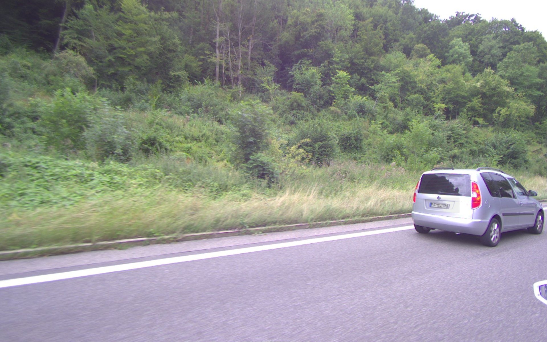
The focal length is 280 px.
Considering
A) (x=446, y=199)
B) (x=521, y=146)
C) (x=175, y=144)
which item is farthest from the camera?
(x=521, y=146)

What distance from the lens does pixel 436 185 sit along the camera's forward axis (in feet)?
17.5

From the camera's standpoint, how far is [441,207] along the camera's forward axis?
5304 mm

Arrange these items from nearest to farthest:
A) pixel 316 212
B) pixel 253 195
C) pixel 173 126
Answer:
pixel 316 212, pixel 253 195, pixel 173 126

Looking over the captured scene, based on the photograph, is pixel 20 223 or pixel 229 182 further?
pixel 229 182

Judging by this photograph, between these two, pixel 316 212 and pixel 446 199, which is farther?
pixel 316 212

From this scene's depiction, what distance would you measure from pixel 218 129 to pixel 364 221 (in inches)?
803

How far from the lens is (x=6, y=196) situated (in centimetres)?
610

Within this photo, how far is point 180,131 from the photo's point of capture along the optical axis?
963 inches

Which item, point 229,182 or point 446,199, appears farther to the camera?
point 229,182

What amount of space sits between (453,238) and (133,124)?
79.3 feet

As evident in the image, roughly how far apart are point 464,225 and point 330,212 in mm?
3680

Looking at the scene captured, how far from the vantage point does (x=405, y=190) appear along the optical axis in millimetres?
5723

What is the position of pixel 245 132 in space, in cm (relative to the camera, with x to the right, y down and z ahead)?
(-130, -169, 1225)

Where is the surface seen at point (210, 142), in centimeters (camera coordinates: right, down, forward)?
(-579, -259, 2503)

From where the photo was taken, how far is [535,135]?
58233 mm

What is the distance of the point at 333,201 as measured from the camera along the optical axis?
354 inches

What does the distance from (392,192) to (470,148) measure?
1910 inches

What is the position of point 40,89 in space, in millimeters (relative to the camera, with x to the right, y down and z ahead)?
(-23615, -8096, 28168)

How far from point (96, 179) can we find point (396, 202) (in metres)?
8.09

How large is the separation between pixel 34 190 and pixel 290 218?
6.29 m

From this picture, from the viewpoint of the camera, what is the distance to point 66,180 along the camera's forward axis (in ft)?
26.9

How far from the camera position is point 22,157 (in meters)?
10.1
